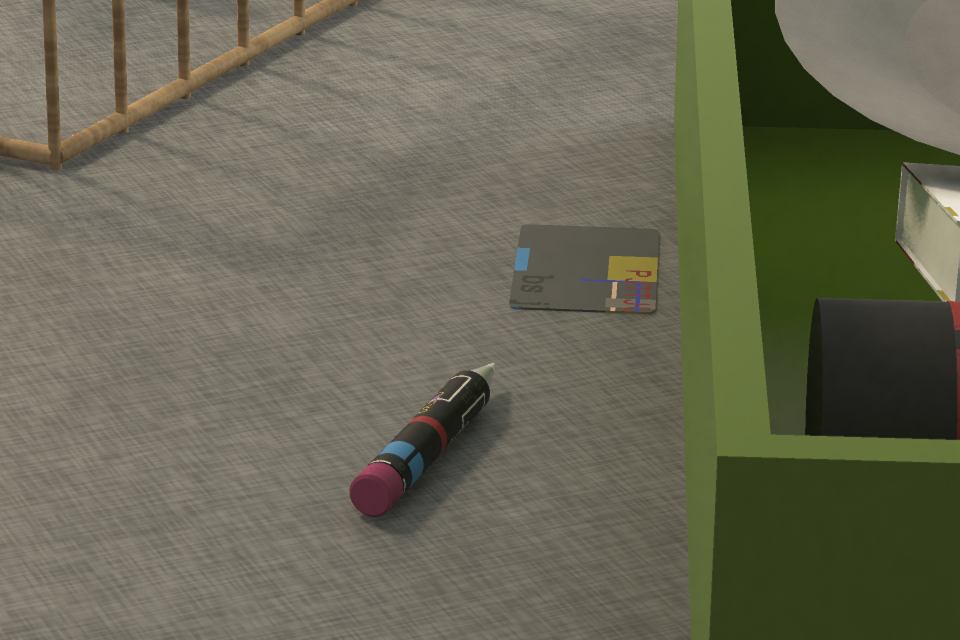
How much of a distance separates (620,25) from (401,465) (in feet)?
1.714

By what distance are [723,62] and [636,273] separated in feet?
0.533

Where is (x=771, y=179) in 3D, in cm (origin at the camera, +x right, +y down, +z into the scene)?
(11.8, -5.7, 131.7)

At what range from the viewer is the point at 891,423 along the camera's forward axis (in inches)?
38.05

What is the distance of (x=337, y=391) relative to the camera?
112.3cm

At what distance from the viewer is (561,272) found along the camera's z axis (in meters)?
1.226

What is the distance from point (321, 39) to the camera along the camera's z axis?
4.896 ft

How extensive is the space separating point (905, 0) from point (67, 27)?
18.59 inches

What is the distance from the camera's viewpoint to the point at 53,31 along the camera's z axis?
4.276 feet

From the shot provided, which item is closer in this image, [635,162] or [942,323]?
[942,323]

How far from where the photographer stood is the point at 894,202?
129.4 centimetres

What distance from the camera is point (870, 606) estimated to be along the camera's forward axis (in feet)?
2.646

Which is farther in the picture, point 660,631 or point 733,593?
point 660,631

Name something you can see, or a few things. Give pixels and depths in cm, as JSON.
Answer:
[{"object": "marker", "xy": [421, 441], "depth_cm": 105.4}]

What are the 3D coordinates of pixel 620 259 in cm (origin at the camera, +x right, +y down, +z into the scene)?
(5.4, -2.3, 123.9)

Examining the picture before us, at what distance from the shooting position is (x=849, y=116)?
1374 mm

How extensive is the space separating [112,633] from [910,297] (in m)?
0.376

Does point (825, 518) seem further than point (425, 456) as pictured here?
No
